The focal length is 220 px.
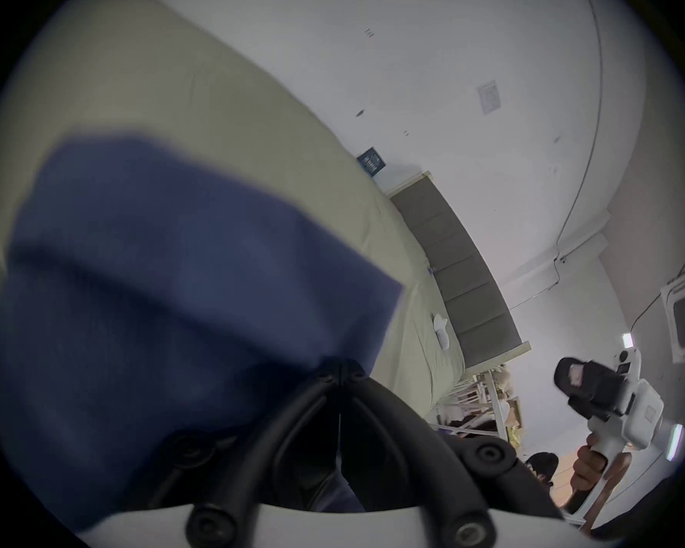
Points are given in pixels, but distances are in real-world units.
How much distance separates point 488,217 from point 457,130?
1.059 meters

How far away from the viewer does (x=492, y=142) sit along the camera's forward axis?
3.704 feet

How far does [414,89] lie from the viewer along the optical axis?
32.19 inches

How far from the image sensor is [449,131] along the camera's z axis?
1.055 m

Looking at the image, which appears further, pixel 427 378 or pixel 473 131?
pixel 473 131

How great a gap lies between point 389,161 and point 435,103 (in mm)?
467

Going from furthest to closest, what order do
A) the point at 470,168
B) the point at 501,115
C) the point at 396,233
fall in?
the point at 470,168
the point at 501,115
the point at 396,233

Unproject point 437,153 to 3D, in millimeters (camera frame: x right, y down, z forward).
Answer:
(622, -786, 1190)

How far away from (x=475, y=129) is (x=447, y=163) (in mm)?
322

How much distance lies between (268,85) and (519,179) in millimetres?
2074

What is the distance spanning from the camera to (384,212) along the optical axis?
806 mm

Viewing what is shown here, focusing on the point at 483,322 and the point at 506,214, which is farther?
the point at 506,214

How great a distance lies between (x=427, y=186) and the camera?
48.19 inches

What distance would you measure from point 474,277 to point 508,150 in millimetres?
1213

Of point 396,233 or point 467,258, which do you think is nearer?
point 396,233

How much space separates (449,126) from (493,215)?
1.156 metres

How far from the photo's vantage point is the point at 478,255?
0.929 metres

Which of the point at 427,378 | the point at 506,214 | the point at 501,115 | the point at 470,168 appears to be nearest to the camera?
the point at 427,378

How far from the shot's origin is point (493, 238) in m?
1.869

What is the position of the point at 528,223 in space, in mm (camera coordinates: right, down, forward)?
(1968, -532, 1709)

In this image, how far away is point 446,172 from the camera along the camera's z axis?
132.7cm

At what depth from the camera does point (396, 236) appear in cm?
75.1

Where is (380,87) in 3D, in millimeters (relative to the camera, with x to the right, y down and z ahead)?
(186, -917, 799)
